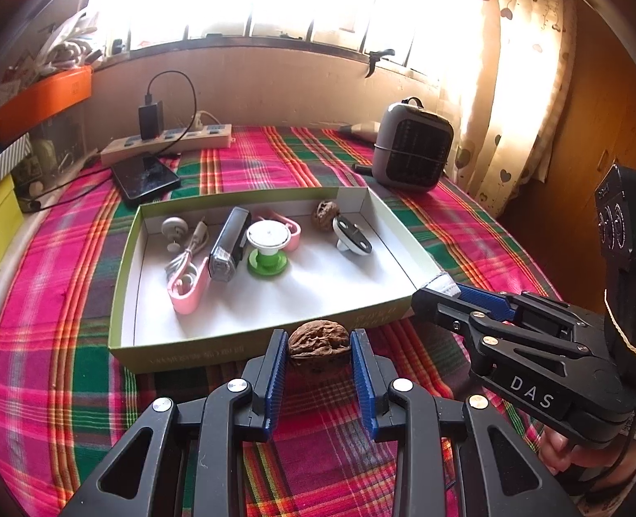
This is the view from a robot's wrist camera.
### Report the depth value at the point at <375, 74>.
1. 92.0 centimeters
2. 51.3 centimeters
2.

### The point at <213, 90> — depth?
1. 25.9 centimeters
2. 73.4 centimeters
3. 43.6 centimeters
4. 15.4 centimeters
3.

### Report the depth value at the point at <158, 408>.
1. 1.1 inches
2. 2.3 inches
2.

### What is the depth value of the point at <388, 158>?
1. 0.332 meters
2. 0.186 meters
1.

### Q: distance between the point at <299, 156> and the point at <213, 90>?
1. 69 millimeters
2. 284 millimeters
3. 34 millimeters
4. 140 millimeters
2.

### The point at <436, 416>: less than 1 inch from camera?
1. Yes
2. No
2.

